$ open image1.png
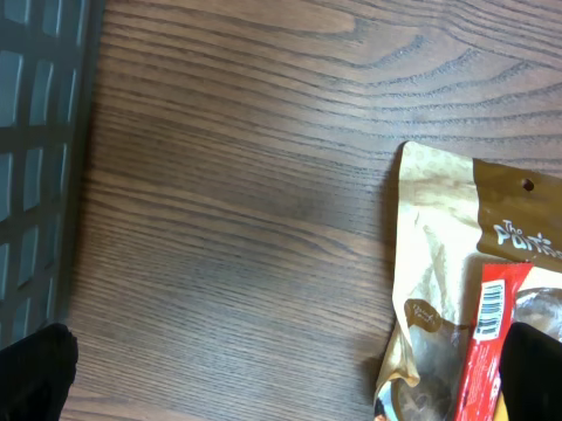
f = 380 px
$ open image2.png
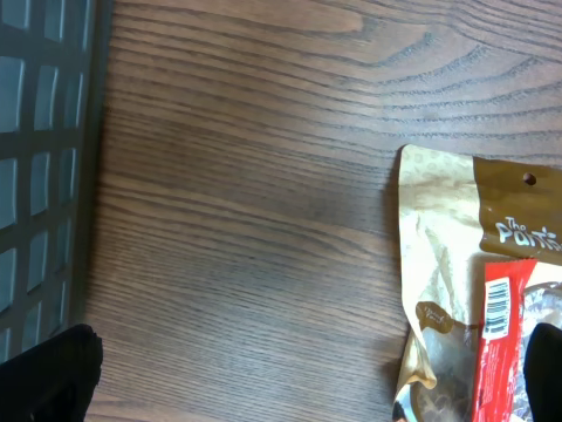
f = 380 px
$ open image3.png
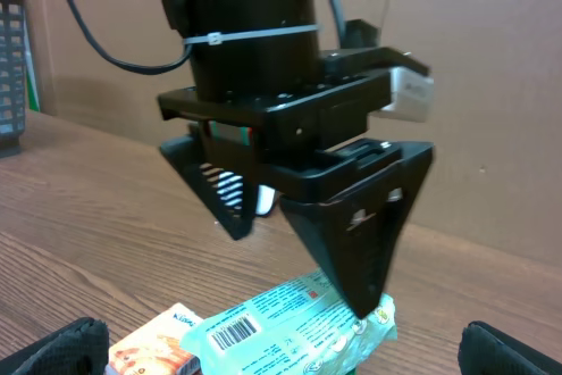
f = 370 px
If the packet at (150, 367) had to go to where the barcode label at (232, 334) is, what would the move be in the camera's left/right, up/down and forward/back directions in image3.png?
2.8 in right, 2.1 in up, 3.1 in back
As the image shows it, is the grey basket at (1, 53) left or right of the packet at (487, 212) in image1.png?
left
